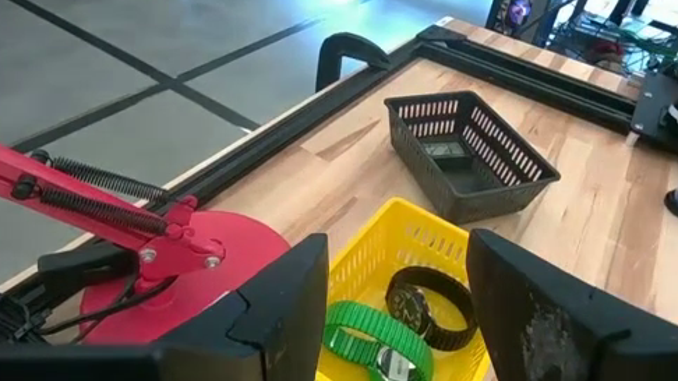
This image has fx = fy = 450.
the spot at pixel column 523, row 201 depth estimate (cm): 41
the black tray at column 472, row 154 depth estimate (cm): 49
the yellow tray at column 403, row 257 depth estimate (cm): 36
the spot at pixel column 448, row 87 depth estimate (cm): 61
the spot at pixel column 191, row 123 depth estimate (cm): 192
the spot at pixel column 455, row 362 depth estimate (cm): 31
